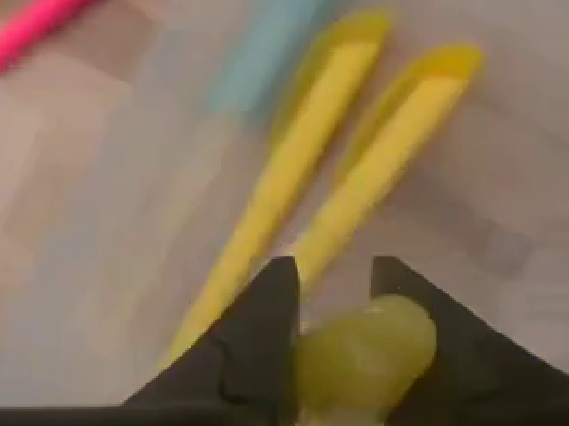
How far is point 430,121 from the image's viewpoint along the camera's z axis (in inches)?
6.80

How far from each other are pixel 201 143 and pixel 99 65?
4.5 cm

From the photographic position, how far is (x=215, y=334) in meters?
0.075

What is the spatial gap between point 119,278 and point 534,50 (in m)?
0.147

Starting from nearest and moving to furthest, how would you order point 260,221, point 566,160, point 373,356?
point 373,356 → point 566,160 → point 260,221

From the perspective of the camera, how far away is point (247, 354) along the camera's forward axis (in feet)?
0.228

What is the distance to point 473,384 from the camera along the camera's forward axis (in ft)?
0.212

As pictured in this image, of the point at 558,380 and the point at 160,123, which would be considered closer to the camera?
the point at 558,380

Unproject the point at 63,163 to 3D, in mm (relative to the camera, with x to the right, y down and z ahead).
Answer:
(-75, -17, 204)

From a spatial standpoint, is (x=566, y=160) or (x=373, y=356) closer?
(x=373, y=356)

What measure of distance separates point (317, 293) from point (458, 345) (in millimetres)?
115

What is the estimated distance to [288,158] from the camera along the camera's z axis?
183 mm

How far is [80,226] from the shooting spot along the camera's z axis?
20.4cm

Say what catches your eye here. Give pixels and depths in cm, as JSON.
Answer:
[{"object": "yellow marker", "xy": [358, 358], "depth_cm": 8.7}]

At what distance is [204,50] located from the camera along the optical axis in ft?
0.624

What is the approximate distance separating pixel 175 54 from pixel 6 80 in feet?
0.209

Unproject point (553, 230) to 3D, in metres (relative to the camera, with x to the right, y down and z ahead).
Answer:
(0.075, 0.005, 0.170)

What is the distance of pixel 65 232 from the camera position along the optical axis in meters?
0.205
